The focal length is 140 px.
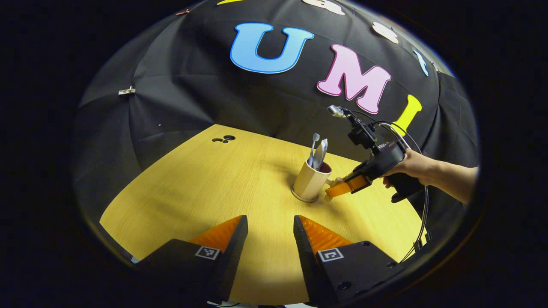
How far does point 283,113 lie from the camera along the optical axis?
605 mm

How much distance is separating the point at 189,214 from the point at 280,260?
0.202 meters

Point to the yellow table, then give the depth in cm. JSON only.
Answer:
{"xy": [205, 188], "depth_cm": 29.3}

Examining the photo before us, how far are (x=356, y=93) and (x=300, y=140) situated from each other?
40.1cm

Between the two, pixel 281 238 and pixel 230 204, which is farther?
pixel 230 204

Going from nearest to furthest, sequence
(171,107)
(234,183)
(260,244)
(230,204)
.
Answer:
(260,244) < (230,204) < (234,183) < (171,107)

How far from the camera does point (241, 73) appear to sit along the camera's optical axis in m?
0.466

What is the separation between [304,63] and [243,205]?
612mm

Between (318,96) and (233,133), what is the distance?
1.422 ft

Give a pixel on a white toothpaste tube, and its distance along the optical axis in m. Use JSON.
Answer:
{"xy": [322, 153], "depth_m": 0.306}

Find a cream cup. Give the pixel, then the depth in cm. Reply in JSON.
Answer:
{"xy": [308, 182], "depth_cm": 32.7}

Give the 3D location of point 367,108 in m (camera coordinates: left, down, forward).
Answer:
(-0.458, -0.274, 0.515)

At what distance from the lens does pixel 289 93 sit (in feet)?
1.745

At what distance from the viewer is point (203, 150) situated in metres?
0.432

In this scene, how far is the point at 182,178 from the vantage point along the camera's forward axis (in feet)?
0.956

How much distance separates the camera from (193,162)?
0.359m

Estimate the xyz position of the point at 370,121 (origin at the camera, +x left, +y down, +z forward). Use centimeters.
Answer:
(-49.7, -21.0, 55.4)

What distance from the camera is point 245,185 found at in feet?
1.139

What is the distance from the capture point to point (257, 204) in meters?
0.299

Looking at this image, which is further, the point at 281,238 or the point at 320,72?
the point at 320,72
